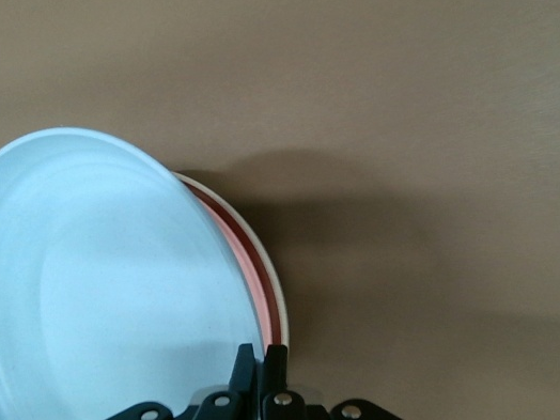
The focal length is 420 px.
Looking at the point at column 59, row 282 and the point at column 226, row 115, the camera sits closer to the point at column 59, row 282.
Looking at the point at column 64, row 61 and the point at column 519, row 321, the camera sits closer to the point at column 519, row 321.
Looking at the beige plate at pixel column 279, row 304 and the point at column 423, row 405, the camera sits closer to the beige plate at pixel column 279, row 304.
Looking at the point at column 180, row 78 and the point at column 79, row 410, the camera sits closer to the point at column 79, row 410.
